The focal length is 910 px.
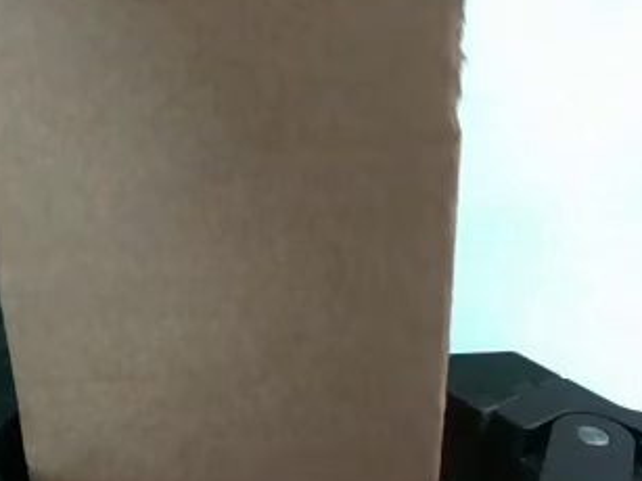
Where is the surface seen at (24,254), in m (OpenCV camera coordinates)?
(-0.036, 0.002, 0.105)

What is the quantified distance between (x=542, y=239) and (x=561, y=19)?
0.119 meters

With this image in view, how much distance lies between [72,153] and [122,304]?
0.065 ft

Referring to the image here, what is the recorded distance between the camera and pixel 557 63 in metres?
0.518

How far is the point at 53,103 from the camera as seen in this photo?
99 mm

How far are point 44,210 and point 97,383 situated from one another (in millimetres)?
24

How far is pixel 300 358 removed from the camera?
115 millimetres

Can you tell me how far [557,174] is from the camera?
0.530 metres

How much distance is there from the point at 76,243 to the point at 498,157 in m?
0.442

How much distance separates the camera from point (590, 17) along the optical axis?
51.4 cm

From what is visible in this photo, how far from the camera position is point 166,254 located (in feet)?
0.352

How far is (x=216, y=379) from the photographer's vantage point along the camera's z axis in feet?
0.374

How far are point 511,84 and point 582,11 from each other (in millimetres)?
51

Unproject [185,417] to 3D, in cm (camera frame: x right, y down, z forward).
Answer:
(-1.8, 2.3, 11.6)

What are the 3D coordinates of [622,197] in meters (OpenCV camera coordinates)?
(0.162, -0.023, 0.534)

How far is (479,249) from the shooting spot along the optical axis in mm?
537

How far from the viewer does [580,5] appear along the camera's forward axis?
51.3 cm
